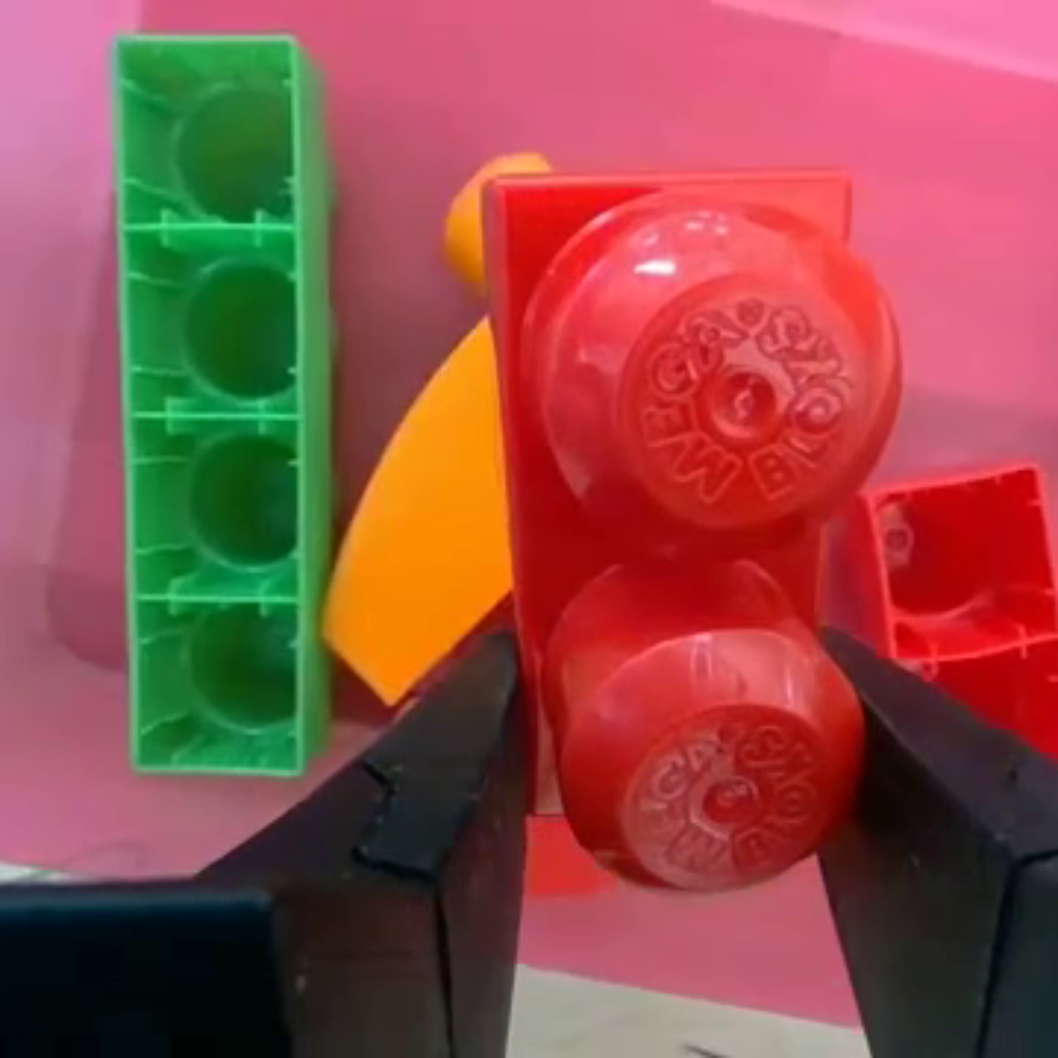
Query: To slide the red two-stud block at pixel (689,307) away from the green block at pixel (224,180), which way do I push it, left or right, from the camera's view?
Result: Right
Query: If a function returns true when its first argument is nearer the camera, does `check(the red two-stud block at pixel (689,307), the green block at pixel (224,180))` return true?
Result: Yes
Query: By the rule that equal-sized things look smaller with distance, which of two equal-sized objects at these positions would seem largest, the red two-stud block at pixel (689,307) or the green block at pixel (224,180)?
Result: The red two-stud block
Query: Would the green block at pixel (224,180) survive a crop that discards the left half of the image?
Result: No
